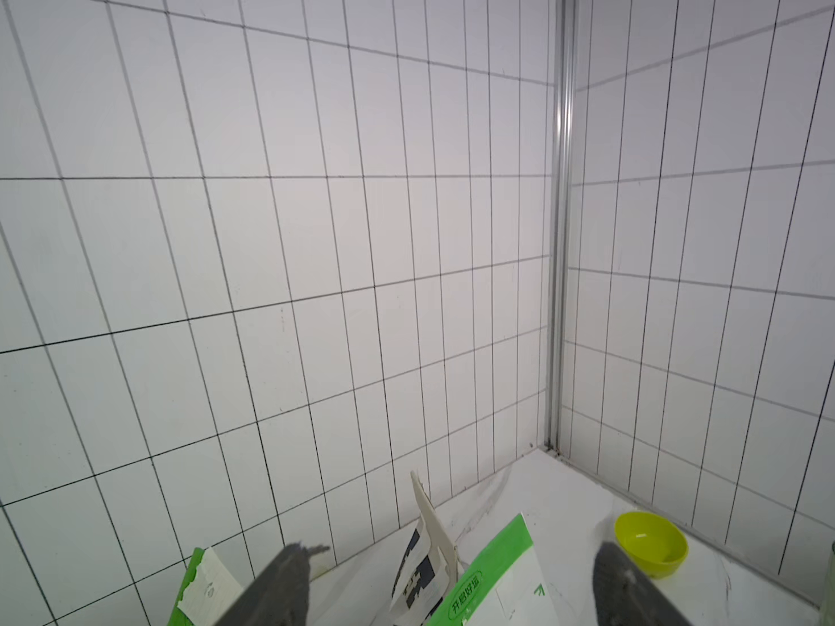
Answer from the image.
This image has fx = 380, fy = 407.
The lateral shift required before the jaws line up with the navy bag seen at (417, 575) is 2.9 centimetres to the left.
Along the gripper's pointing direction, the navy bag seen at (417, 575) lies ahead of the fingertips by 23.9 centimetres.
